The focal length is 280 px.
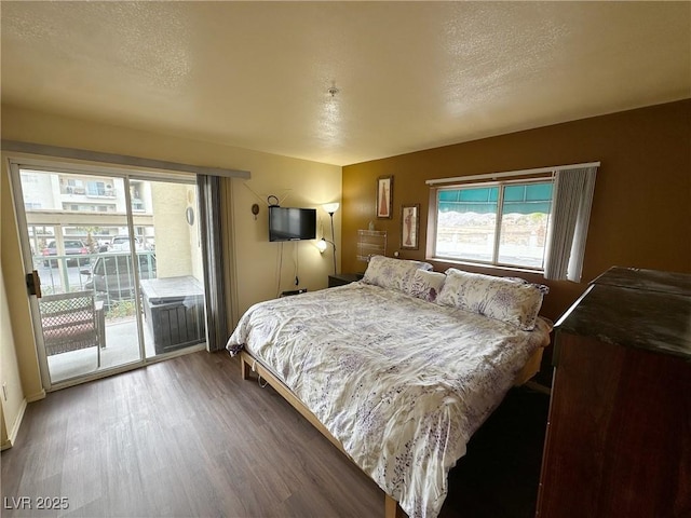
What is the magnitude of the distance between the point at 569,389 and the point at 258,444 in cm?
196

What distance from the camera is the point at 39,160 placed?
7.27 ft

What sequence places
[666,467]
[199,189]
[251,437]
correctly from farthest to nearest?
1. [199,189]
2. [251,437]
3. [666,467]

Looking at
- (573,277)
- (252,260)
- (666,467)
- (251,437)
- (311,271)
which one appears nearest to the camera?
(666,467)

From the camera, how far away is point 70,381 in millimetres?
2533

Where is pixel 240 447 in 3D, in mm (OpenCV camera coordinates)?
(-715, 1280, 1884)

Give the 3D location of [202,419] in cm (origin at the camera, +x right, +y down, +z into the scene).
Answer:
(-111, 124, 214)

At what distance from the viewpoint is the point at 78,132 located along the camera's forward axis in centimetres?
236

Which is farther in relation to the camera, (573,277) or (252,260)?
(252,260)

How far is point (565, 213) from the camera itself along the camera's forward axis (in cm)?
239

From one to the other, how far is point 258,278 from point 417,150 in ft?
8.53

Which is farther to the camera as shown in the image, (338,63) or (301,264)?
(301,264)

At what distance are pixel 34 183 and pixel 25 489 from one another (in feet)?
7.19

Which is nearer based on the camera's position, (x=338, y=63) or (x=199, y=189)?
(x=338, y=63)

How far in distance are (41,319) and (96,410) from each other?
0.93 metres

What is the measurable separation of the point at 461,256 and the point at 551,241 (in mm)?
912

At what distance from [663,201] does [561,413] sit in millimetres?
2367

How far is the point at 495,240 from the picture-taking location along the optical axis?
2.95 m

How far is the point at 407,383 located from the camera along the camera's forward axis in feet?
4.70

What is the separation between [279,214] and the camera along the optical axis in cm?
364

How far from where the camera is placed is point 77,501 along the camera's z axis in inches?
59.4

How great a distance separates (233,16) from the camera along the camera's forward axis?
3.91ft

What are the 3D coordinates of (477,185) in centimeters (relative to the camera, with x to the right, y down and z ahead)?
(142, -79, 298)
